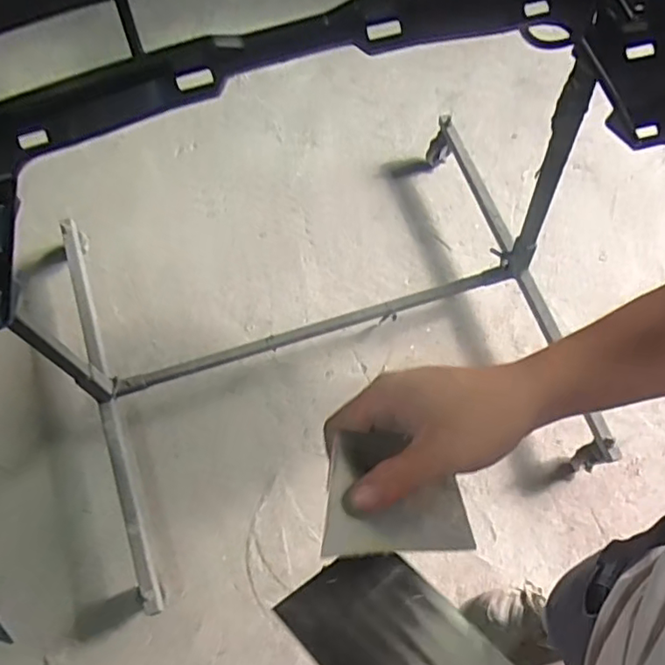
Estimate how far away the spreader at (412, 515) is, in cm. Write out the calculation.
Endpoints: (321, 543), (476, 543)
Real size ≈ 9.2 cm
Size in the image = 476 - 321 = 155 px
Focal length ≈ 590 px
Depth = focal length * real size / size in the image = 590 * 9.2 / 155 = 35.0 cm
